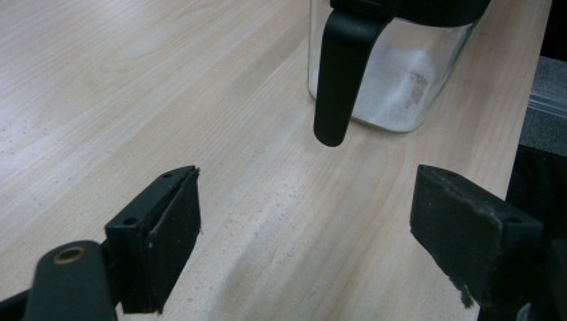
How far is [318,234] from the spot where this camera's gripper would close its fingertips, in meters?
0.04

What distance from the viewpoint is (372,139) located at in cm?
16.7

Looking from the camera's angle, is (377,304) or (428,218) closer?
(428,218)

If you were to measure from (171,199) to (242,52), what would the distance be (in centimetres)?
16.5

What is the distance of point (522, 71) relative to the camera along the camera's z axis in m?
0.20

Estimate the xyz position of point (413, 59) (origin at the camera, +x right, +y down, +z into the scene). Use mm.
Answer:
(57, -44, 127)

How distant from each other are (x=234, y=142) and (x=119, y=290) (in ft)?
0.36

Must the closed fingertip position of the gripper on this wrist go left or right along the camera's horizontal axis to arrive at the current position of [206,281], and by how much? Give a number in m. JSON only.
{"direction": "left", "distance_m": 0.043}

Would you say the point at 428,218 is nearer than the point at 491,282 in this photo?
No

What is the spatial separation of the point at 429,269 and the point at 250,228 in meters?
0.08

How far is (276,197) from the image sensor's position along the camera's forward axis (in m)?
0.15

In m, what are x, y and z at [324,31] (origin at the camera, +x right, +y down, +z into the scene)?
(0.015, -0.048, 0.107)

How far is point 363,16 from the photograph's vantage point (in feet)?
0.34

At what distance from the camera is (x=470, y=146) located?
0.16 meters

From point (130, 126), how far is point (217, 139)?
0.185 ft

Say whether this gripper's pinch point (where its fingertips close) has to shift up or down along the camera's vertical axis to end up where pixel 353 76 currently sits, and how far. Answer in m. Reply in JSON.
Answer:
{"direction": "up", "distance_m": 0.040}

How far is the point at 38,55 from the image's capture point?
0.722 feet

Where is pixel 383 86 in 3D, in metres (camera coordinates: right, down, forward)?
(0.049, -0.036, 0.142)

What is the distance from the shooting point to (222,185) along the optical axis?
0.15 meters

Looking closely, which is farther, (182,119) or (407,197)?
(182,119)

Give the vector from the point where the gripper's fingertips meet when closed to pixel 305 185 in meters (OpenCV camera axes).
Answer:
(0.002, 0.005, 0.038)

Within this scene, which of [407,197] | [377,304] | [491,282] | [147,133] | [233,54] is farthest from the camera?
[233,54]

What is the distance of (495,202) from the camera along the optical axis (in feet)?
0.24

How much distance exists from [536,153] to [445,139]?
0.27m

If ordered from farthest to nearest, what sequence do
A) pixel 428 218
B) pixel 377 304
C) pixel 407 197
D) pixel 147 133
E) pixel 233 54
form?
pixel 233 54, pixel 147 133, pixel 407 197, pixel 377 304, pixel 428 218

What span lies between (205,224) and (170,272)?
0.07m

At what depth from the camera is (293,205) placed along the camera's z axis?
0.14 meters
